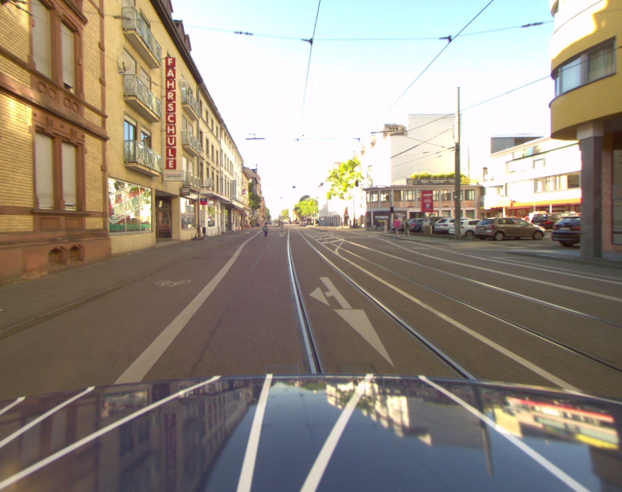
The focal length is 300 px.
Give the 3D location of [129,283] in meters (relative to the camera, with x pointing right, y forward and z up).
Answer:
(-5.07, 7.66, -1.03)

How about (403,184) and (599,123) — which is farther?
(403,184)

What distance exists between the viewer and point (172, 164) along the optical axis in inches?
617

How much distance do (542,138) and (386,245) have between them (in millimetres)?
32580

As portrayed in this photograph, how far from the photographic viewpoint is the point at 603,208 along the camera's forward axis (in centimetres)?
1254

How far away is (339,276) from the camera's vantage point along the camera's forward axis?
942 centimetres

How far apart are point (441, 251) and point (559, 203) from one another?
98.7 feet

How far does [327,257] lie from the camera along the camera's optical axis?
13563 millimetres

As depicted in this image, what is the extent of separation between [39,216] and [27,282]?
172 centimetres

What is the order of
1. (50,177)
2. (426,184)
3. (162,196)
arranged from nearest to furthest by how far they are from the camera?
(50,177)
(162,196)
(426,184)

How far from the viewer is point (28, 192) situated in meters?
6.59

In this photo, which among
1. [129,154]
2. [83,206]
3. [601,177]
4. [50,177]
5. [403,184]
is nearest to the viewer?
[50,177]

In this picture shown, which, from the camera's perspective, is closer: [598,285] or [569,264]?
[598,285]

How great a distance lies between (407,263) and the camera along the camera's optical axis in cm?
1240

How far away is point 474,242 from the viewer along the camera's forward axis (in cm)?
2167

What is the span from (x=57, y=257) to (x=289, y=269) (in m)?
7.15

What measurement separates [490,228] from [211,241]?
19922 mm

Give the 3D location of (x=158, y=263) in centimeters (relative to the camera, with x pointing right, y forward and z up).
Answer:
(-608, 1108, -69)

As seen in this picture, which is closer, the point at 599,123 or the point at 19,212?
the point at 19,212

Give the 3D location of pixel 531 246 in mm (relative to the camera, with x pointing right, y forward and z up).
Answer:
(11953, 18454, 45)

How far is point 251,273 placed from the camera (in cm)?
950

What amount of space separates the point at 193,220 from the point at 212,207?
298 inches

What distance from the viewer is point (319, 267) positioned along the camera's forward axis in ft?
35.7
